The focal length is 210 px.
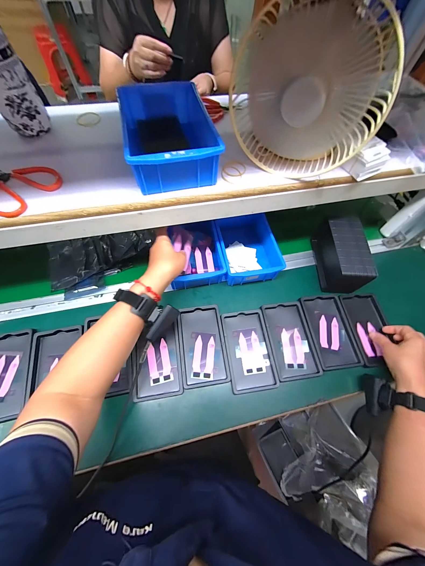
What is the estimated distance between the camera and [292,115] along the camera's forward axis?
0.958 ft

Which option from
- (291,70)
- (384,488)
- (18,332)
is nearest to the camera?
(291,70)

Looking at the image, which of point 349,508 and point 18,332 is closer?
point 18,332

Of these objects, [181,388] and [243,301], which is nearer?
[181,388]

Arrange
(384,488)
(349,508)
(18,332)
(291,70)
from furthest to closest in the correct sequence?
1. (349,508)
2. (18,332)
3. (384,488)
4. (291,70)

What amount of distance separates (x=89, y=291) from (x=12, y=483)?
364 millimetres

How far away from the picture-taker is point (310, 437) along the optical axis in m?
0.640

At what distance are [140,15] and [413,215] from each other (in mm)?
958

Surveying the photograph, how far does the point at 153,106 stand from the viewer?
0.379 metres

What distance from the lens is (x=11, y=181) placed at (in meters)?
0.324

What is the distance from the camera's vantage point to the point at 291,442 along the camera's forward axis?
67.5cm

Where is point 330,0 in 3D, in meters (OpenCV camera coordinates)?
(0.125, -0.299, 0.227)

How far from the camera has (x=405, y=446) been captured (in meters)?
0.334

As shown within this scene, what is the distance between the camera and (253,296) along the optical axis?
0.518 meters

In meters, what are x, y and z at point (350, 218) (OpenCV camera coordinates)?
(0.327, -0.152, 0.508)

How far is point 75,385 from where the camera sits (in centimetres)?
28.0

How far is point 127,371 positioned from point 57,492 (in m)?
0.217

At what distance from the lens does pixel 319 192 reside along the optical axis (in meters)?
0.386

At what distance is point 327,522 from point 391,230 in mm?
773

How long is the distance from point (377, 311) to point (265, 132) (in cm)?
45.9

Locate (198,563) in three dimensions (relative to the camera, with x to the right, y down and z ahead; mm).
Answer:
(-13, 250, 190)

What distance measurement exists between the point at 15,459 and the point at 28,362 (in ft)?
0.910
